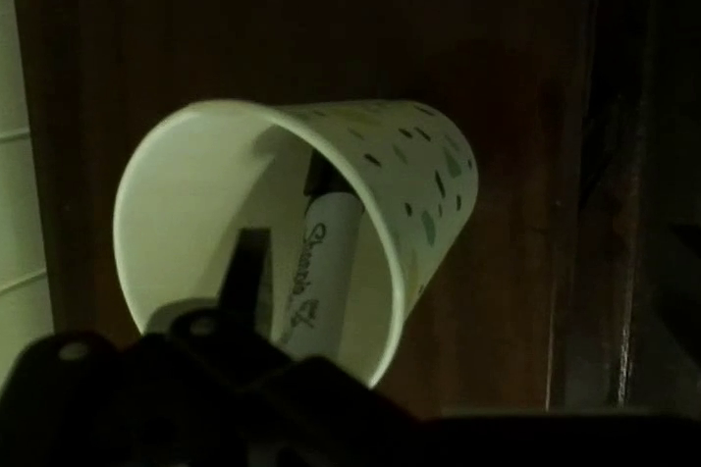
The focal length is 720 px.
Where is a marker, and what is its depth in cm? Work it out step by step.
Location: (322, 265)
Opposite edges: (299, 254), (351, 264)
Apparent size = √((351 − 299)² + (264 − 254)²) = 53 px
Actual size ≈ 1.6 cm
Depth = focal length × actual size ÷ apparent size = 720 × 1.6 ÷ 53 = 21.7 cm
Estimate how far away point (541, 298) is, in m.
0.267
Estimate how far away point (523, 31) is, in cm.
25.6
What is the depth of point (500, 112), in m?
0.265
